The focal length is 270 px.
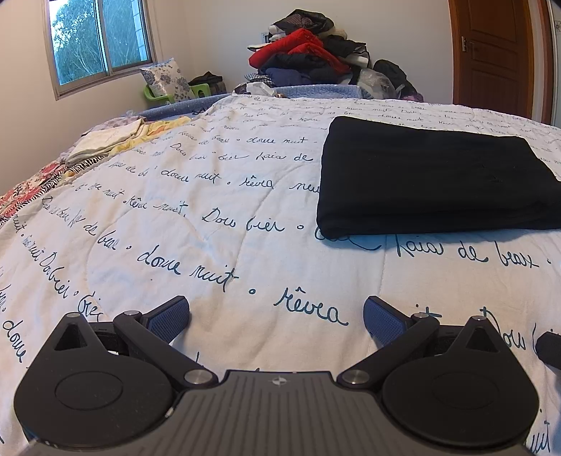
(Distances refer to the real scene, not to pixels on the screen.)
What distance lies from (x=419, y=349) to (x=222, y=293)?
12.1 centimetres

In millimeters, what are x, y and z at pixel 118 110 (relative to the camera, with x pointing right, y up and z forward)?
(-1381, 1022, 1870)

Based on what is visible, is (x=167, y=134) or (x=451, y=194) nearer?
(x=451, y=194)

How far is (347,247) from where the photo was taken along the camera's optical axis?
18.3 cm

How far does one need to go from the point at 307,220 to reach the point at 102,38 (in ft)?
8.696

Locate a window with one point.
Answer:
(98, 41)

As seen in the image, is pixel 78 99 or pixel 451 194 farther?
pixel 78 99

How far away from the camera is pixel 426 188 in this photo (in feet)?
0.609

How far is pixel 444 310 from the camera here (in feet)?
0.420

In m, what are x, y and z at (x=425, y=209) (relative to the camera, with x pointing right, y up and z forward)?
(0.104, 0.014, 0.174)

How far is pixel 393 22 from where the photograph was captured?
167.8cm

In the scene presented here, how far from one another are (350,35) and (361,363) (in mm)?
2576

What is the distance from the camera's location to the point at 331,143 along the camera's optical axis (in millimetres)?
263

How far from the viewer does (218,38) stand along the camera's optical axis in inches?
87.98

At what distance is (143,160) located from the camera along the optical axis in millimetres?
394

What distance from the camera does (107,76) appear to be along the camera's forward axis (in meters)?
1.727

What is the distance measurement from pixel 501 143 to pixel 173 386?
15.23 inches

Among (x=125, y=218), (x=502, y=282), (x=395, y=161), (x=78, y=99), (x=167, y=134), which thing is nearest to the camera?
(x=502, y=282)

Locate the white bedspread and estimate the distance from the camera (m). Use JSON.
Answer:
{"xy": [217, 225], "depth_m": 0.224}
